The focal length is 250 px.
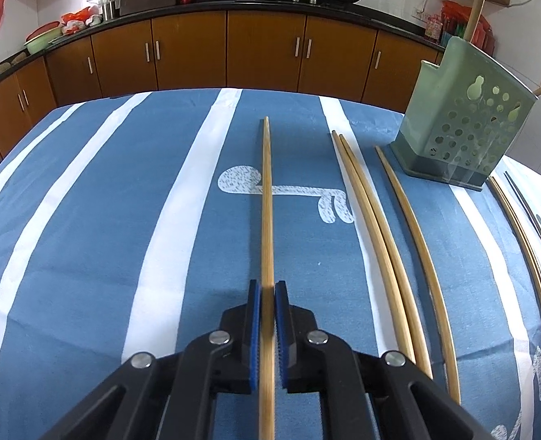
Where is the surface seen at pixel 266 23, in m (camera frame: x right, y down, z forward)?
(-0.015, -0.949, 0.941)

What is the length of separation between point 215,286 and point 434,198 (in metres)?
0.206

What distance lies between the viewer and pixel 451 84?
142 mm

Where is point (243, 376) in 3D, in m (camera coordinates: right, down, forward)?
(-0.007, 0.042, 0.059)

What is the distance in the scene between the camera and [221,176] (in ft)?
0.620

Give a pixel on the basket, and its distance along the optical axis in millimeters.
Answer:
(468,133), 174 millimeters

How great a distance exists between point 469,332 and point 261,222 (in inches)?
6.43

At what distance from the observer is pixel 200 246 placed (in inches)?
5.76

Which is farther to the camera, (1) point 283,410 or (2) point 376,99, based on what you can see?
(2) point 376,99

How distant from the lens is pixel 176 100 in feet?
0.914

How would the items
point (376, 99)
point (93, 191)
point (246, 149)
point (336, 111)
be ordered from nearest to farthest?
point (93, 191), point (246, 149), point (336, 111), point (376, 99)

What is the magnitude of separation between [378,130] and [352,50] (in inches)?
44.64

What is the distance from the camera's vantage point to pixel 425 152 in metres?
0.199

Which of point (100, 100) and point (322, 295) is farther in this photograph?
point (100, 100)

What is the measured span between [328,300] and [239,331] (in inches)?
2.63

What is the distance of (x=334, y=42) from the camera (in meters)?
1.018

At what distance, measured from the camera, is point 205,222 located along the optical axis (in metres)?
0.159

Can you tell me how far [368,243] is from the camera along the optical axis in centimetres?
15.9
